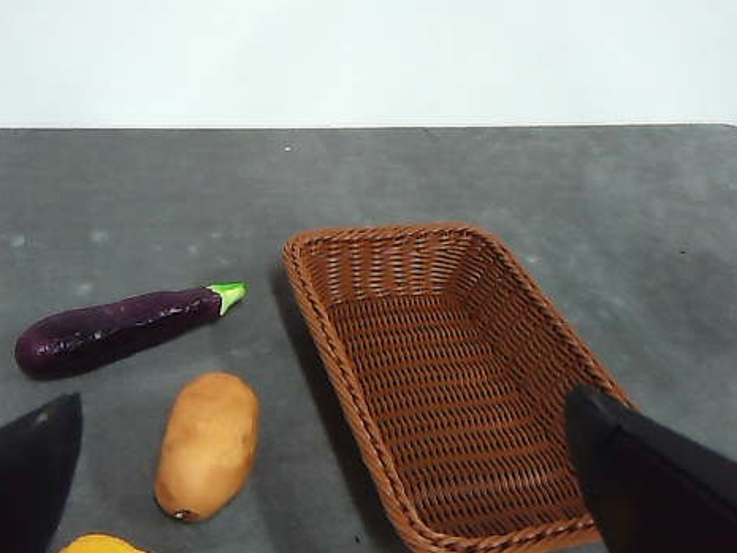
Query: Is the spot at (476, 491) or the spot at (647, 430) the nearer one?
(A) the spot at (476, 491) (B) the spot at (647, 430)
Result: B
Query: the spot at (585, 393) further than 200 mm from cam
(A) Yes (B) No
Result: B
Query: Estimate depth: the spot at (533, 453).
(A) 1130 mm (B) 523 mm
Result: B
Query: The spot at (721, 175) — depth?
(A) 1919 mm (B) 1000 mm
Result: B
Query: What distance is the spot at (482, 252) from the camera at?
(A) 632 mm (B) 977 mm
Result: A
